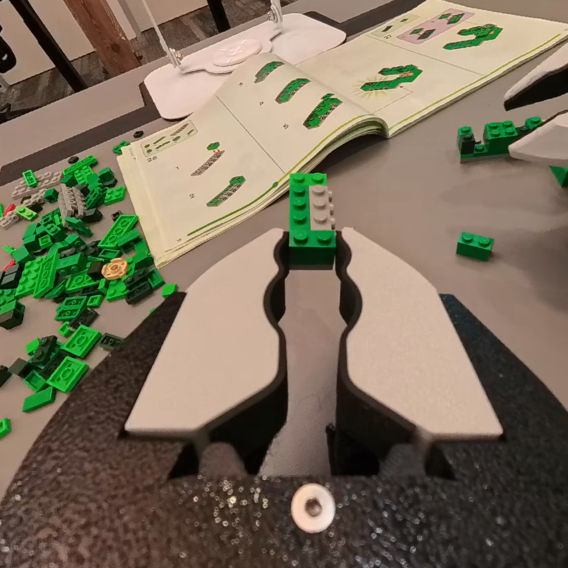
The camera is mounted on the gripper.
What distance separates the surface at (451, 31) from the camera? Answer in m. 0.326 metres
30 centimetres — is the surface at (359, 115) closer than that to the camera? yes
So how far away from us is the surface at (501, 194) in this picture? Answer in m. 0.200 metres
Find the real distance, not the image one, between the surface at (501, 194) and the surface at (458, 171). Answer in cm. 3.2 centimetres
